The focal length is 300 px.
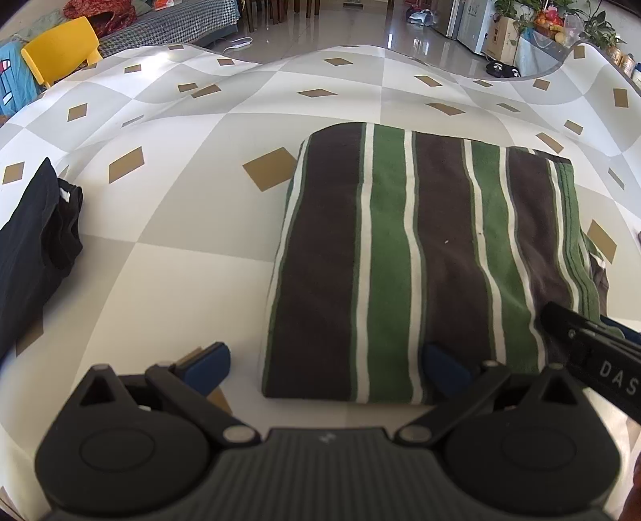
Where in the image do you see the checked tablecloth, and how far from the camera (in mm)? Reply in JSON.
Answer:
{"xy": [192, 249], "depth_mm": 193}

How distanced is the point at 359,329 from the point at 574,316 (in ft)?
0.41

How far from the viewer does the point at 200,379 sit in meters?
0.11

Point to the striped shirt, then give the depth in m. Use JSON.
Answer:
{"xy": [417, 257], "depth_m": 0.163}

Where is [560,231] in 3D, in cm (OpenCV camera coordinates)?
(17.9, -3.5, 17.6)

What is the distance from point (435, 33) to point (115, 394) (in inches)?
133.50

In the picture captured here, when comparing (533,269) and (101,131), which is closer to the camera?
(533,269)

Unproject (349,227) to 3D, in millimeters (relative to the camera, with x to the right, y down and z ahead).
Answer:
(13, -28, 169)

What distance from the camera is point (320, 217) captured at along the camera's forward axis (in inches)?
6.94

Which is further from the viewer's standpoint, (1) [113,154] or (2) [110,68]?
(2) [110,68]

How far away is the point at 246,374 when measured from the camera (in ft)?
0.49

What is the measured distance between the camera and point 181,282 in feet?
0.58

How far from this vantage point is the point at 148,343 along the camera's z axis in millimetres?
154

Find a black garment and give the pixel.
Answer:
(30, 249)

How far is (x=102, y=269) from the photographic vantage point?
181 millimetres

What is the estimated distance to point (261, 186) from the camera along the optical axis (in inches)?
8.98

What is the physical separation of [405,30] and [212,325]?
3.15 m

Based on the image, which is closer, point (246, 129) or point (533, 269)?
point (533, 269)

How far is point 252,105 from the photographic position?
1.028 feet

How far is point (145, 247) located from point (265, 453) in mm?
195
